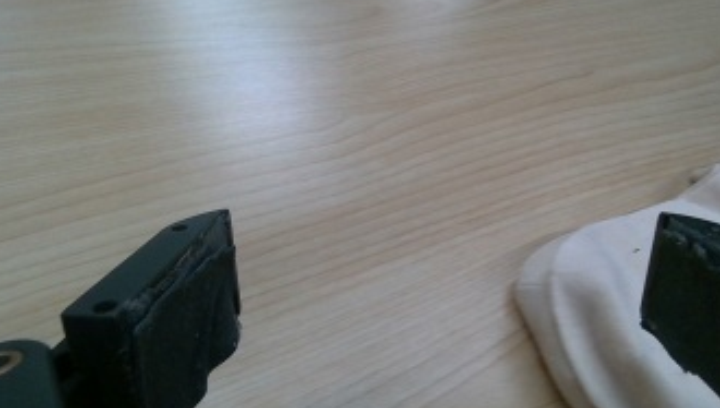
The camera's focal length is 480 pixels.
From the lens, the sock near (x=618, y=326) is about 13.3 centimetres away.
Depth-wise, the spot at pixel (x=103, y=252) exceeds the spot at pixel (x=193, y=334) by 7.7 centimetres.
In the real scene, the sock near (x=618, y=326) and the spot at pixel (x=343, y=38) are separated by 20.0 centimetres, point to point.
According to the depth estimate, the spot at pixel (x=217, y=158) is 19.0 centimetres from the camera.
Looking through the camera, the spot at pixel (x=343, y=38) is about 26.3 centimetres away.
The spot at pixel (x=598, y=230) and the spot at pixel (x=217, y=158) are 14.6 centimetres apart.
